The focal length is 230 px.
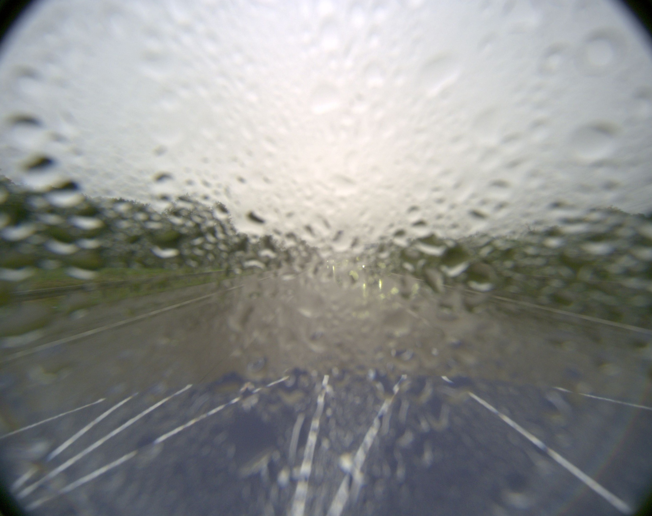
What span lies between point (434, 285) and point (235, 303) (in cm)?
1015

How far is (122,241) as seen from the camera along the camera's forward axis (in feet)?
179

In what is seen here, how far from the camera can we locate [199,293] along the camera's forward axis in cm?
1202

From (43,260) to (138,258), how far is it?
16.3 meters

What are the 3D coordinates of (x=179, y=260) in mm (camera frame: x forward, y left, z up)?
(70298, 45415, 83)

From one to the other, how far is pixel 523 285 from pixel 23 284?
841 inches

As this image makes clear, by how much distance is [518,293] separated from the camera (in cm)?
829

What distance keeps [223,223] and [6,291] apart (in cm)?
4664

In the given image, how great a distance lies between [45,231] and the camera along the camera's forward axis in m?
45.3

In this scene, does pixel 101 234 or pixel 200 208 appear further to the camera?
pixel 101 234

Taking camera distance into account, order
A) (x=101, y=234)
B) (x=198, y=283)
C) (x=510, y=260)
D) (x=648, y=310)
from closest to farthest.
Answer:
(x=648, y=310) < (x=510, y=260) < (x=198, y=283) < (x=101, y=234)

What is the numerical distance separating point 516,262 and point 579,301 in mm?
4586

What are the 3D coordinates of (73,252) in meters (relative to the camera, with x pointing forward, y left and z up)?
(52.06, 57.82, 1.94)

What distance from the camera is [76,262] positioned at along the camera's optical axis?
51842 mm

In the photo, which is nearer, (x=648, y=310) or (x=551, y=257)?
(x=648, y=310)

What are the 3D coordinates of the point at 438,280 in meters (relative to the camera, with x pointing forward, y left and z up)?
(14.30, -6.95, -1.25)

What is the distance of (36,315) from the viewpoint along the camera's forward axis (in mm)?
7507

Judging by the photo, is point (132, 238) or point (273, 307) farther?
point (132, 238)

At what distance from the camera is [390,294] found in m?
9.88

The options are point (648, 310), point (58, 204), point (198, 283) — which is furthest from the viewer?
point (58, 204)

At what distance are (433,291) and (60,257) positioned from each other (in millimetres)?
72993

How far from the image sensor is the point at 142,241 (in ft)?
189

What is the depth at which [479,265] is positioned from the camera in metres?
13.4
